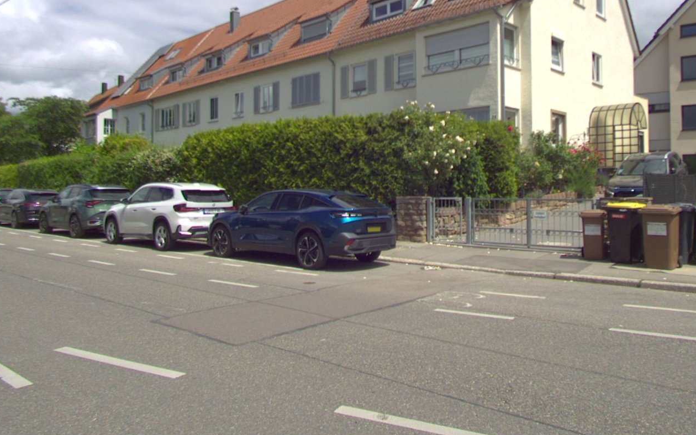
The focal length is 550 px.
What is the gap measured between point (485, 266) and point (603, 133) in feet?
53.6

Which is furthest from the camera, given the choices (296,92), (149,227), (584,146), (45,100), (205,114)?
(45,100)

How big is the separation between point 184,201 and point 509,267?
7.62 metres

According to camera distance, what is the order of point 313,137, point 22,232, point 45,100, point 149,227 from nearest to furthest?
point 149,227 → point 313,137 → point 22,232 → point 45,100

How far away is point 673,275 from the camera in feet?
28.2

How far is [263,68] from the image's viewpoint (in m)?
30.0

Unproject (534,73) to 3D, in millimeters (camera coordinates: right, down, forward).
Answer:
(6695, -5007, 19103)

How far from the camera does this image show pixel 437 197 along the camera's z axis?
48.5 feet

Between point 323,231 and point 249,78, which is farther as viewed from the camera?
point 249,78

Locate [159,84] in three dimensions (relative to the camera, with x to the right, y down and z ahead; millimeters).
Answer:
(-14204, -9757, 41716)

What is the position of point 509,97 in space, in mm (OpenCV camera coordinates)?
(5626, -4082, 18758)

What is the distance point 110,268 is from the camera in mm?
10515

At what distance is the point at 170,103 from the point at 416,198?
29758 mm

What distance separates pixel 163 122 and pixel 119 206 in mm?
26342

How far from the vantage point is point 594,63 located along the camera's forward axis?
907 inches

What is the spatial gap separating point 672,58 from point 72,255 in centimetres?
3155

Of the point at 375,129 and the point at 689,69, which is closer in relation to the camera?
the point at 375,129

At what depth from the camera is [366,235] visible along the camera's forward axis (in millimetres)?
10186

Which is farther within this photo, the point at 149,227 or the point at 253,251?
the point at 149,227

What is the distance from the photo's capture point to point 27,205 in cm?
2067

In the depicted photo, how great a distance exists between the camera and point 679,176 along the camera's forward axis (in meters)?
12.1

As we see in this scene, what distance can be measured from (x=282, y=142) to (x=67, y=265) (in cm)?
695

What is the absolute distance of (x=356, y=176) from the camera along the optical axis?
47.5ft
